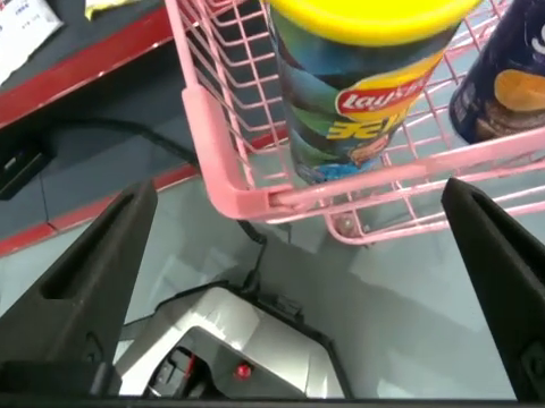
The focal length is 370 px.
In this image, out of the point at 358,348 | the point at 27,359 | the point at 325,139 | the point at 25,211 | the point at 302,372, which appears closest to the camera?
the point at 27,359

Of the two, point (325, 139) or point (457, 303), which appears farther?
point (457, 303)

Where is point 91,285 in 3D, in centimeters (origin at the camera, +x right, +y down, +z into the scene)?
(-4.0, 1.8, 8.1)

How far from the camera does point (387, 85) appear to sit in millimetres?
116

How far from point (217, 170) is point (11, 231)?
1.104 metres

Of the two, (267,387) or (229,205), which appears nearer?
(229,205)

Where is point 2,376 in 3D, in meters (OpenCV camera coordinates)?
(-0.045, 0.029, 0.061)

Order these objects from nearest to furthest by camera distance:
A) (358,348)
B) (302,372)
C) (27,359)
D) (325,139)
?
(27,359) → (325,139) → (302,372) → (358,348)

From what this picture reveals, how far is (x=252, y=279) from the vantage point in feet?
2.479

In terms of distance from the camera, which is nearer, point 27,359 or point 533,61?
point 27,359

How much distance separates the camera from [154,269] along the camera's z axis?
0.996 m

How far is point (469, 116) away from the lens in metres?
0.257

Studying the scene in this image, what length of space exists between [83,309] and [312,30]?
0.084 metres

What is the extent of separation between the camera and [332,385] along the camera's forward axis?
656 mm

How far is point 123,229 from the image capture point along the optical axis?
0.326 ft

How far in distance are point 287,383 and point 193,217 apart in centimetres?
47.5

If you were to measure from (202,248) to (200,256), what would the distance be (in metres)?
0.022

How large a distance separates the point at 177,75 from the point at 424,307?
78.1cm

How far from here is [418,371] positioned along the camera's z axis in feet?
2.630

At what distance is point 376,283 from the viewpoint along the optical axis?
835mm

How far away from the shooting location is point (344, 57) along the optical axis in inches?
3.97

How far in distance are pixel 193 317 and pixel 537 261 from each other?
702 millimetres

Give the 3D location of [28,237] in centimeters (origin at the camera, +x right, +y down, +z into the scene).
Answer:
(-68.8, 9.6, 104.4)
